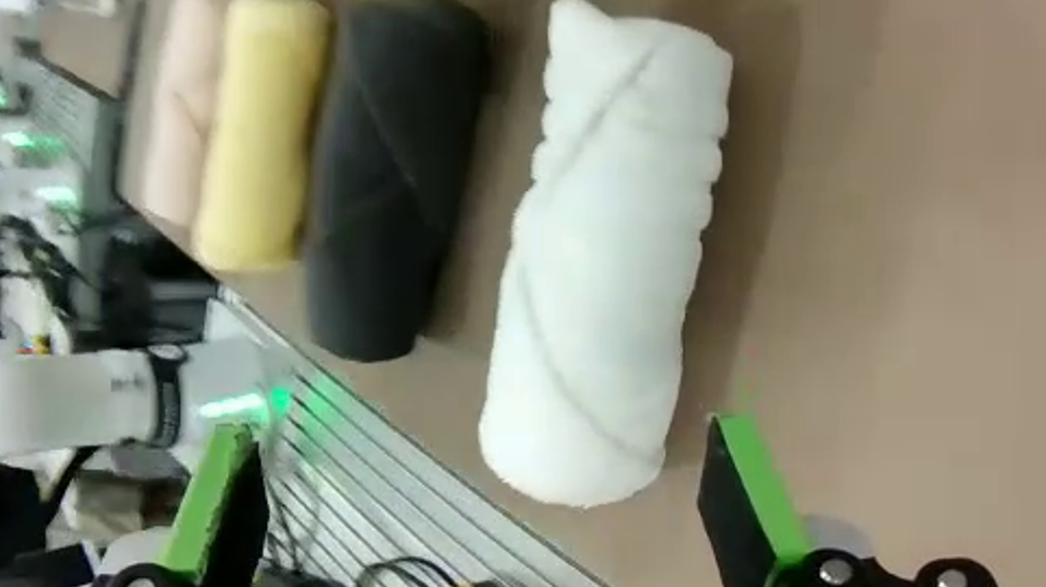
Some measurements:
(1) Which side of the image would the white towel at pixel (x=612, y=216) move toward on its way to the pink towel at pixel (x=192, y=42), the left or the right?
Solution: Left.
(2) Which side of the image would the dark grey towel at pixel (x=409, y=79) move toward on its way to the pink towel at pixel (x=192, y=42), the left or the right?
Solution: Left.
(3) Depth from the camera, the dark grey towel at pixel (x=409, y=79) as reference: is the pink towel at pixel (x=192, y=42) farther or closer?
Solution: Farther.
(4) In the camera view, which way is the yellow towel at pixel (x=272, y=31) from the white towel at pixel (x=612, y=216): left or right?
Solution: Left.
